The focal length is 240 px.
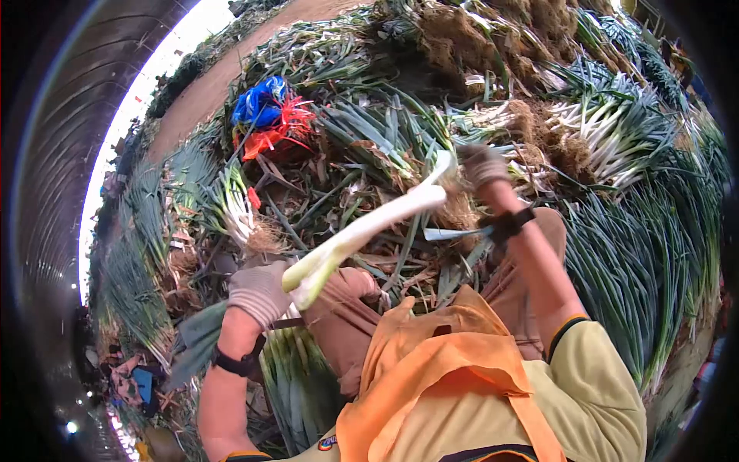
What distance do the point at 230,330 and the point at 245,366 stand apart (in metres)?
0.054

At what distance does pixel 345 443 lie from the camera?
172mm

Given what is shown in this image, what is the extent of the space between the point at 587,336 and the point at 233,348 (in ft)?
1.447

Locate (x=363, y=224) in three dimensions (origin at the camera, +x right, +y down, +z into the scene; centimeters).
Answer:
(-2.0, -1.9, 33.0)

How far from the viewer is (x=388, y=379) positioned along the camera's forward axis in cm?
25.5

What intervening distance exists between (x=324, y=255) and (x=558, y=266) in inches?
13.47

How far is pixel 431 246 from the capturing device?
865 millimetres

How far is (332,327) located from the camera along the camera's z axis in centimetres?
47.8

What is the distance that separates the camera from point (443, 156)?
1.338 ft

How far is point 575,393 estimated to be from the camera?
0.430ft

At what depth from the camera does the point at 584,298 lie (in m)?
0.463

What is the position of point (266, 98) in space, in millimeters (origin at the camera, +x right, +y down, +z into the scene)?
(-583, -725, 981)

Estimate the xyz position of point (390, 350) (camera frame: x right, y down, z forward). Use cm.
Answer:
(2.4, 21.4, 41.6)

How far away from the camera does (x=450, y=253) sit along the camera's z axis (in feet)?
2.665

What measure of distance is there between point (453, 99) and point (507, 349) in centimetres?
117.1

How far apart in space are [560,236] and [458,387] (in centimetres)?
38.8

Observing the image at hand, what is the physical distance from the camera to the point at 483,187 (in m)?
0.335

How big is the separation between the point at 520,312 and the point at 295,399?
2.224 feet
